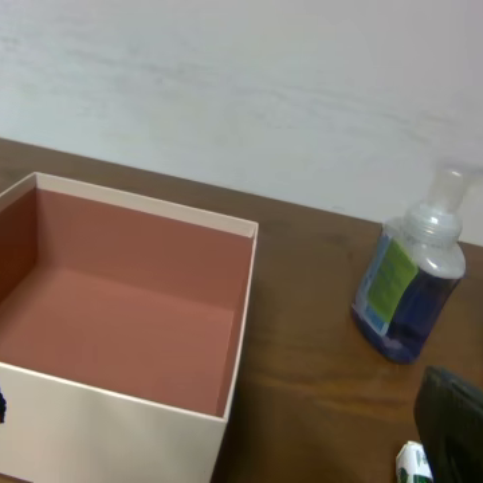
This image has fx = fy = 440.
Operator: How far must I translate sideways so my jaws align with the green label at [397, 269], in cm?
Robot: right 15.4
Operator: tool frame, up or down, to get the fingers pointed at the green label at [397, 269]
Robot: down
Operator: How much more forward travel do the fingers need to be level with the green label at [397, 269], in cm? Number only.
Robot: 23.2
